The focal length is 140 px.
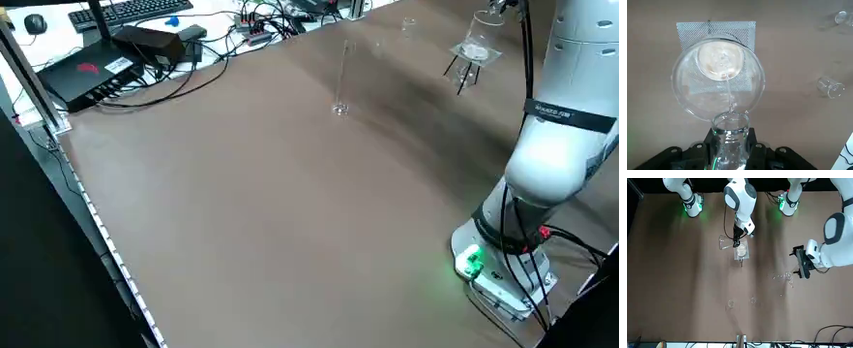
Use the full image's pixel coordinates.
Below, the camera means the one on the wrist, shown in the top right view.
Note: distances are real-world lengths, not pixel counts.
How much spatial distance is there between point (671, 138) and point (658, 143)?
4.8cm

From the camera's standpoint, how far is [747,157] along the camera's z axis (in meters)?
0.126

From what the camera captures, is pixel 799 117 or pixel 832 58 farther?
pixel 799 117

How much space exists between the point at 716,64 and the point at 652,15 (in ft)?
0.698

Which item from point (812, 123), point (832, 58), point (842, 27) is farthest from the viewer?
point (812, 123)

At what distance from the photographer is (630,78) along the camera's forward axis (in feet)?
1.204

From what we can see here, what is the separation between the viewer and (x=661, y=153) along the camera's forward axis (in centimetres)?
9.7

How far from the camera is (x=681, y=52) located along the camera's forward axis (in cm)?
35.2

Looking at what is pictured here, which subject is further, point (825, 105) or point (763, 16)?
point (825, 105)

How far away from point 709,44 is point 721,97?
12.4 centimetres

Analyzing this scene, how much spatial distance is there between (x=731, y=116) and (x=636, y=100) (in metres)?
0.385

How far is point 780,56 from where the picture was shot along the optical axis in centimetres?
39.1

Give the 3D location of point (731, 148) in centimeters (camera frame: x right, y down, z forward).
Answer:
(-0.8, 5.8, 12.7)

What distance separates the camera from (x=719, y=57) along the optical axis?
0.783 ft

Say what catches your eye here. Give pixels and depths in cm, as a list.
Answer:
- conical flask (729, 141): 12.7 cm

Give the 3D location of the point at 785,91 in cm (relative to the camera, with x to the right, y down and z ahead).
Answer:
(14.8, 1.9, 44.4)

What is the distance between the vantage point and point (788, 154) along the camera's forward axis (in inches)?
3.78

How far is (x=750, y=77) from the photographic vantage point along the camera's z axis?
0.871 feet
